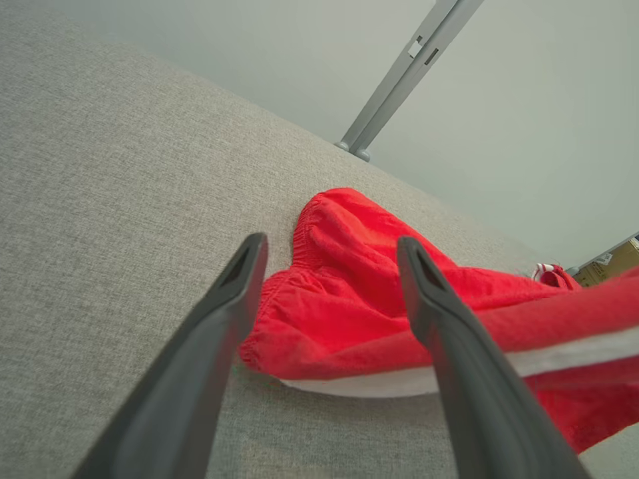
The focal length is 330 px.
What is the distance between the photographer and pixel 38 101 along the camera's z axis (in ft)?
0.651

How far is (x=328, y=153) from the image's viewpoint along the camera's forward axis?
368mm

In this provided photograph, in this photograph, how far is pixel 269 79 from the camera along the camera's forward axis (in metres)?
0.552

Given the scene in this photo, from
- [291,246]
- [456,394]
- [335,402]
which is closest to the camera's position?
[456,394]

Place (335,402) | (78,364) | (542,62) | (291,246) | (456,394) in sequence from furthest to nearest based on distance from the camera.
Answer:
(542,62), (291,246), (335,402), (78,364), (456,394)

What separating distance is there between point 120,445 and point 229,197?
7.78 inches

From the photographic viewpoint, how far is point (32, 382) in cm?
12.6

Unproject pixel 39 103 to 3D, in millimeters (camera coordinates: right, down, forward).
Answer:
(-180, -87, 198)

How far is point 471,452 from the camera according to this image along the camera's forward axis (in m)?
0.061

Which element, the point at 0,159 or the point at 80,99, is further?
the point at 80,99

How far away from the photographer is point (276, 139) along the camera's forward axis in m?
0.325

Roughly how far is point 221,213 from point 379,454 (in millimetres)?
178

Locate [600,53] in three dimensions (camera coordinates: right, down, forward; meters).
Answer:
(0.512, -0.340, 0.552)

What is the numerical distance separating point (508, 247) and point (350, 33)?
1.377 feet

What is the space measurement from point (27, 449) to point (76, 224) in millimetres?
103

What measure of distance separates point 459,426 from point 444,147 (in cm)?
70.9

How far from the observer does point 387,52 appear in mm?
537

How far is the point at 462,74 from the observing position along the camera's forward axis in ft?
1.904

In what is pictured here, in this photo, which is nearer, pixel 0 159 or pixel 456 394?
pixel 456 394

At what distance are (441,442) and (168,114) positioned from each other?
312 mm

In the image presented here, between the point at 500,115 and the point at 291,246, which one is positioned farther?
the point at 500,115

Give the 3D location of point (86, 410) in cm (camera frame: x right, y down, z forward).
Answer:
(-9.5, 7.0, 13.1)

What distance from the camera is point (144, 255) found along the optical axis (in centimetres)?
17.8
